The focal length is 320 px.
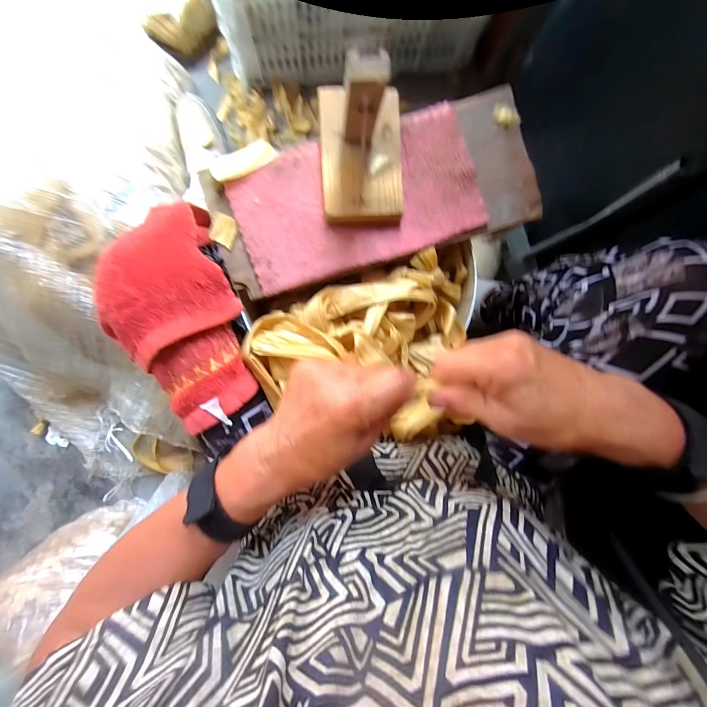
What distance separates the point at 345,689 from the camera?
0.525ft

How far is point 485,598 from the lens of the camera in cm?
18.3

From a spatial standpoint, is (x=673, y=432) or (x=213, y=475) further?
(x=213, y=475)

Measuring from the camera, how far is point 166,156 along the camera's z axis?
1.861ft

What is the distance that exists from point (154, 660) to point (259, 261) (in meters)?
0.34

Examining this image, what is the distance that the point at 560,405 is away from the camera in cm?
19.6

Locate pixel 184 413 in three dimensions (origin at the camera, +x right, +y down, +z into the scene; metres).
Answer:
(-0.182, 0.065, 0.353)

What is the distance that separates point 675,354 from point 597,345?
5.9 cm

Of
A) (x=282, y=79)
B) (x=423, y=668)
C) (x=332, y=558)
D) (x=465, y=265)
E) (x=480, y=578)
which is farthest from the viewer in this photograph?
(x=282, y=79)

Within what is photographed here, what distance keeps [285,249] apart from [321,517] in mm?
281

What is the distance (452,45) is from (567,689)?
0.93 metres

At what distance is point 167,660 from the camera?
19.9 cm

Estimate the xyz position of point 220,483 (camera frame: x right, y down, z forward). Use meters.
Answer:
(-0.096, 0.093, 0.236)

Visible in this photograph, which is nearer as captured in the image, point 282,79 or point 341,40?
point 341,40

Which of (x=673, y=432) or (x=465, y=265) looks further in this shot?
(x=465, y=265)

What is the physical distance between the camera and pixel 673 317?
29.0 centimetres

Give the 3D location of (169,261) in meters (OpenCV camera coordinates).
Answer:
(-0.175, -0.088, 0.312)

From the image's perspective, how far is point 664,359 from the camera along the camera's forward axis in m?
0.30

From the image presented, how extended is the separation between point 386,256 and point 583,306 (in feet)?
0.73

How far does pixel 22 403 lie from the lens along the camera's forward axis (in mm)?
643

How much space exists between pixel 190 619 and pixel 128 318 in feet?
0.81

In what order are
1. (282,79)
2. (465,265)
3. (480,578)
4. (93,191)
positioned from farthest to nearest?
(282,79), (93,191), (465,265), (480,578)

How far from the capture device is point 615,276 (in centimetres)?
33.0
